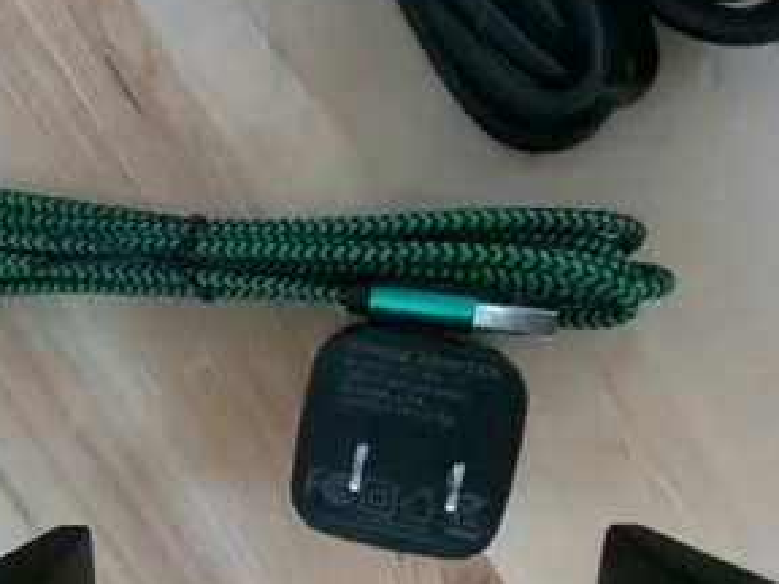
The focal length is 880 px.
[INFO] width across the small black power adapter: 3.1 centimetres
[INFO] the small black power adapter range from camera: 12.7 centimetres
